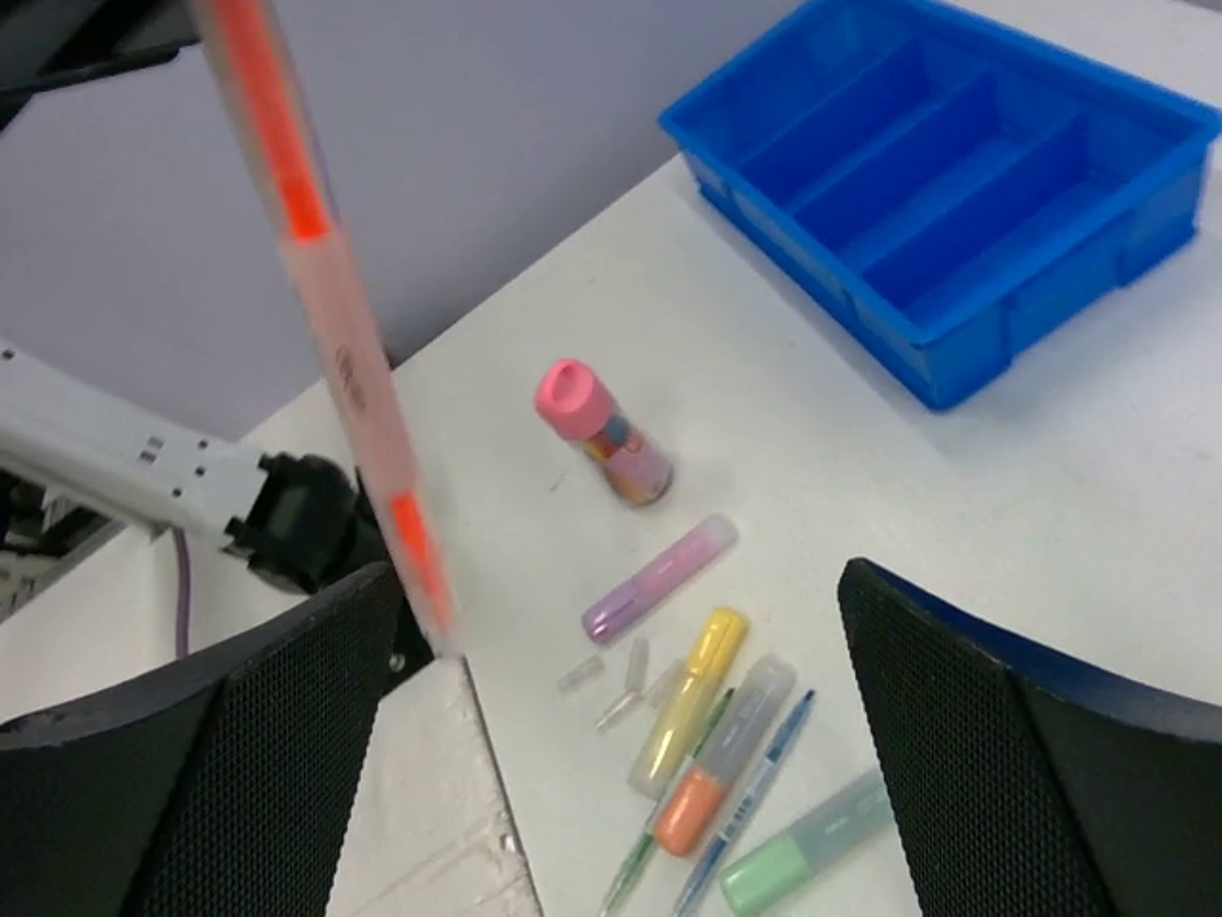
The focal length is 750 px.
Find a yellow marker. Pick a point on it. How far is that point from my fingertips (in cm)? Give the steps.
Where the fingertips would meet: at (619, 560), depth ≈ 14.9 cm
Yellow marker: at (692, 698), depth ≈ 44.1 cm
Ahead = object depth - fingertip depth = 44.1 - 14.9 = 29.2 cm
Right of the fingertips ≈ 4.0 cm
Down from the fingertips ≈ 11.6 cm
Distance = √(ahead² + right² + down²) = √(29.2² + 4.0² + 11.6²) = 31.7 cm
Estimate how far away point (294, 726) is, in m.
0.101
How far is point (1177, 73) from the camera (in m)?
0.512
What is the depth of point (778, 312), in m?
0.570
